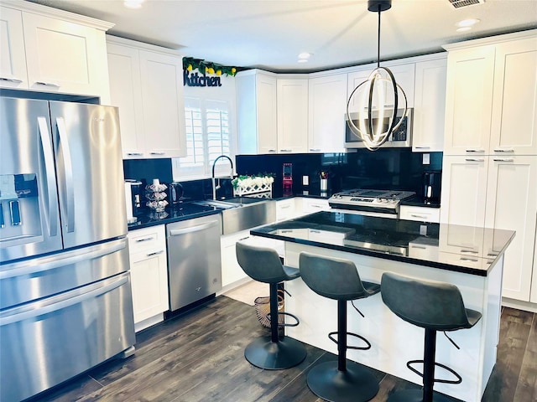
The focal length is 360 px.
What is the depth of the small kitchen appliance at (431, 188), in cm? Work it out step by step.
Edges: (432, 170), (430, 201)
True span ~ 35.0 cm
Apparent span = sqrt((432 - 430)**2 + (201 - 170)**2) = 31 px
Depth = focal length * true span / apparent span = 360 * 35.0 / 31 = 406.5 cm
